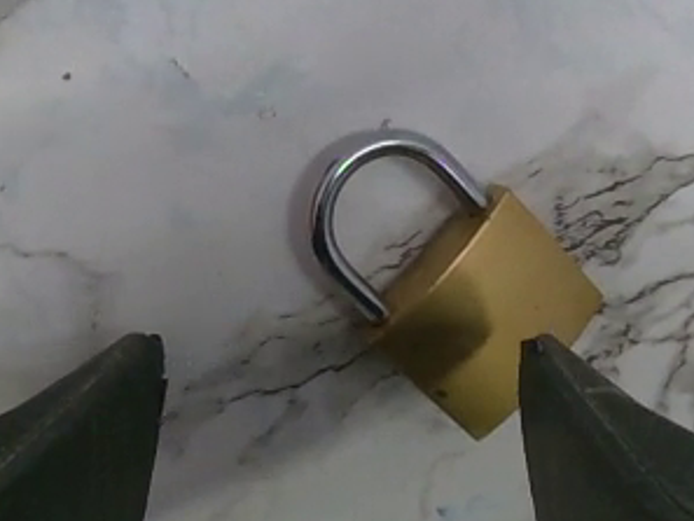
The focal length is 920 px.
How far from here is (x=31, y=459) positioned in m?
0.097

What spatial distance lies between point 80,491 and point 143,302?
0.151 ft

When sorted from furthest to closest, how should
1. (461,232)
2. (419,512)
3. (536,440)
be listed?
(419,512) → (461,232) → (536,440)

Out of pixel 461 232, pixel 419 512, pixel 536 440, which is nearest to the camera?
pixel 536 440

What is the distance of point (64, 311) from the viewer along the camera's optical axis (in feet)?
0.486

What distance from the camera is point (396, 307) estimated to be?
16.1 centimetres

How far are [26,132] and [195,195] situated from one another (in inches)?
1.08

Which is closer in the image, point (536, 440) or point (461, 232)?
point (536, 440)

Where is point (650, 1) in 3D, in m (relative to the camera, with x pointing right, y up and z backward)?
(0.058, 0.049, -0.171)

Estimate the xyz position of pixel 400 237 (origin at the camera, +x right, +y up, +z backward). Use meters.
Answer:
(0.010, 0.004, -0.165)

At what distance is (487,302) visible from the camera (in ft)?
0.529

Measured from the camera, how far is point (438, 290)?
0.517 ft

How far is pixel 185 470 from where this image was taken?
0.163 meters

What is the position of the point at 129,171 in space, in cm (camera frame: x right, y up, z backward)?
(-3.4, 1.4, -14.6)

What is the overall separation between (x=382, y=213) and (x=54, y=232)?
55 mm

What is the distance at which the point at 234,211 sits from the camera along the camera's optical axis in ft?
0.504

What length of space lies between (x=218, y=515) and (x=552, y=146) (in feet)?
0.303

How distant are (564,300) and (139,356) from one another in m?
0.077

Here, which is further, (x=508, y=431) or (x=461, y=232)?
(x=508, y=431)

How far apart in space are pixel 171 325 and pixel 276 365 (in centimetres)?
2.1

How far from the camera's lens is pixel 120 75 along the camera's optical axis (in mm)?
141

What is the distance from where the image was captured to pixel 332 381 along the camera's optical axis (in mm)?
169

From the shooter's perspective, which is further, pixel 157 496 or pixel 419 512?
pixel 419 512
